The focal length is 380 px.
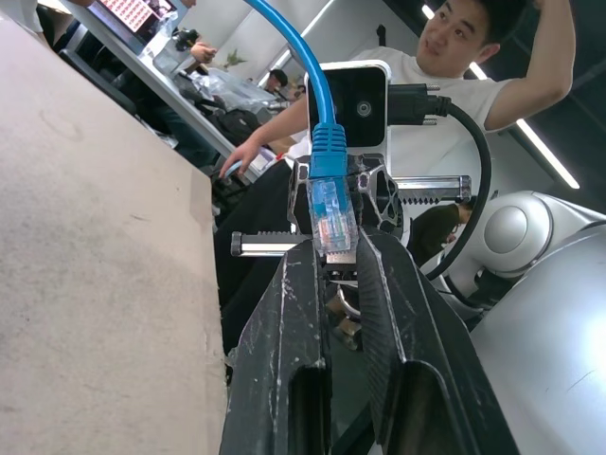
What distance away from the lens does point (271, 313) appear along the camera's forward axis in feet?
0.223

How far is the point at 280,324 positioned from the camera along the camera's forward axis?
65mm

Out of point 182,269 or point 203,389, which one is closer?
point 203,389

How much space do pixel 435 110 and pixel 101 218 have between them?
12.24 inches

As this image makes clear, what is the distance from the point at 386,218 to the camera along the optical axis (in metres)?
0.140

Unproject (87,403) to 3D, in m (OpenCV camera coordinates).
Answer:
(-0.125, 0.101, 0.213)

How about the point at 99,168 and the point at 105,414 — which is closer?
the point at 105,414

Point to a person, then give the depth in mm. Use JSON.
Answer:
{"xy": [446, 65], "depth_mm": 965}

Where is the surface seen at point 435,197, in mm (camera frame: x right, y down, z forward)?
(75, -18, 211)

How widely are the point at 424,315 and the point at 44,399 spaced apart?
0.219m

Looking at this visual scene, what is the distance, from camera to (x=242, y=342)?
0.216 ft

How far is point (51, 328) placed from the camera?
0.755ft

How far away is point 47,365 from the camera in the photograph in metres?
0.211

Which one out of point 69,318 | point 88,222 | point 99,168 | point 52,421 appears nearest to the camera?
point 52,421

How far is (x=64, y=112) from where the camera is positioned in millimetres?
454

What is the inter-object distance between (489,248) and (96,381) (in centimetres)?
31.6

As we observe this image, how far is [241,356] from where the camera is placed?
0.207 ft

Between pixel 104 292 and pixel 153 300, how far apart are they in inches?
1.83
